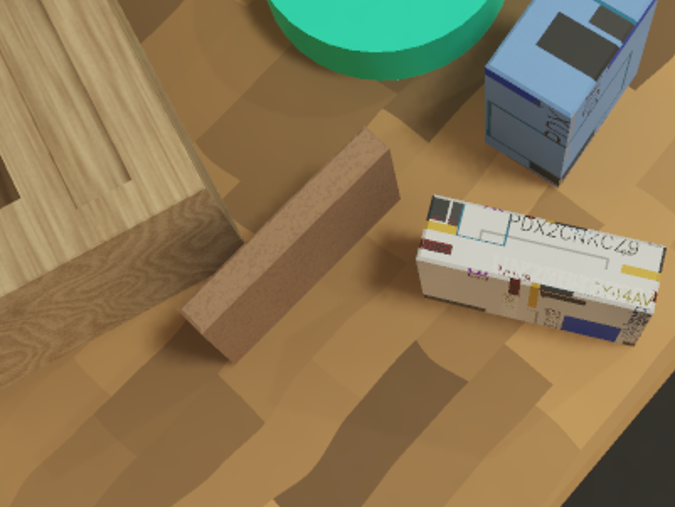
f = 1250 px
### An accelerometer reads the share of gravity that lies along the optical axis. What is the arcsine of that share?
74°

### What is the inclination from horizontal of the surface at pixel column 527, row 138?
90°

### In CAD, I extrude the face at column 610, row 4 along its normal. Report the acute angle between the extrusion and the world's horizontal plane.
90°

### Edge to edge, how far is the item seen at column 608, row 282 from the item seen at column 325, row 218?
1.5 cm

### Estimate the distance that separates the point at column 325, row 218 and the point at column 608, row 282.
6.7 cm

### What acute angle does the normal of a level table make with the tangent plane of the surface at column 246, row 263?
90°

